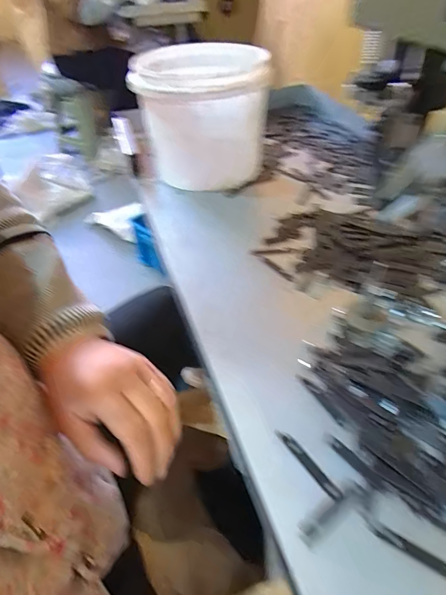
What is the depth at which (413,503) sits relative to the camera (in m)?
0.261

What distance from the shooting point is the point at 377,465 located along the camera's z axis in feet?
0.915

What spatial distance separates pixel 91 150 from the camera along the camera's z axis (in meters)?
2.541

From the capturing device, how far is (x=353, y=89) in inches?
10.25

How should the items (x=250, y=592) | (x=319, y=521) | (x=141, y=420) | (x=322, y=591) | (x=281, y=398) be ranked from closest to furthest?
(x=322, y=591)
(x=319, y=521)
(x=141, y=420)
(x=281, y=398)
(x=250, y=592)

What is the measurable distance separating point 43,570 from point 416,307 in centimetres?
36.3

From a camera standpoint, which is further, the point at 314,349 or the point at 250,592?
the point at 250,592

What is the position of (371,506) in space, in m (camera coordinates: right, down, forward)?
(0.096, 0.136, 0.259)

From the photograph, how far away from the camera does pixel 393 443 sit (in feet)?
0.948

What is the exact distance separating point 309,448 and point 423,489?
0.252ft

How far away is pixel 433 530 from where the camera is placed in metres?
0.249

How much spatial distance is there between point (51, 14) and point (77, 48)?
0.570 feet

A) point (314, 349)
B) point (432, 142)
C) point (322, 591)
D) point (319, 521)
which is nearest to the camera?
point (432, 142)

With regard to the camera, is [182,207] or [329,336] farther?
[182,207]

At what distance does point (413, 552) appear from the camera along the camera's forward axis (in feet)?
0.792

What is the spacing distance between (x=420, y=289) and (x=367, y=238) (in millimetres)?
92

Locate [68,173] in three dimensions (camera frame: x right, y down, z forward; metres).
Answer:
(-0.871, -0.700, 2.254)

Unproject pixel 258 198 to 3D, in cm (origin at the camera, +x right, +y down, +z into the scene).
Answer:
(4.9, -13.6, 55.5)

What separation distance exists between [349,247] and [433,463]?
0.829 feet

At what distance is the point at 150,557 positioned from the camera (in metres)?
0.464

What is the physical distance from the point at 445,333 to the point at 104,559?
0.350m

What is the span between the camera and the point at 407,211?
10.68 inches

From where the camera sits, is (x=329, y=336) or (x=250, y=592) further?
(x=250, y=592)
